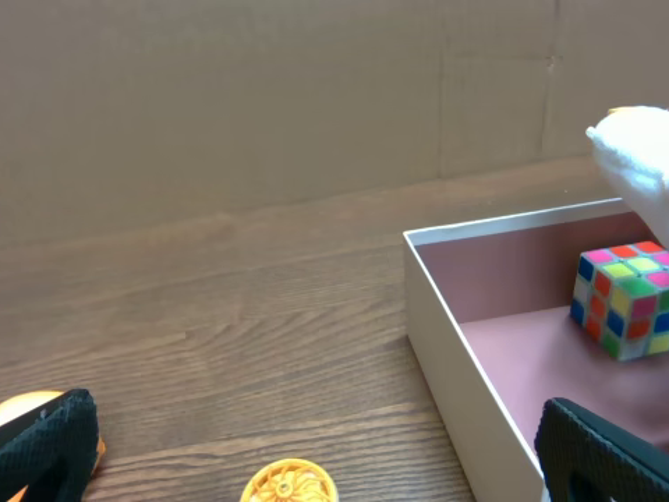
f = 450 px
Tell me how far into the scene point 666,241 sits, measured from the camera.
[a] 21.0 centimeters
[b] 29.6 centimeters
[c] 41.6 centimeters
[a] 21.0 centimeters
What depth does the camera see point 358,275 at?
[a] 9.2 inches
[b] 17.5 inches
[b] 17.5 inches
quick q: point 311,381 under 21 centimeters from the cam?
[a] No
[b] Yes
[a] No
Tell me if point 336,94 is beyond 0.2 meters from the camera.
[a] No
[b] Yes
[b] Yes
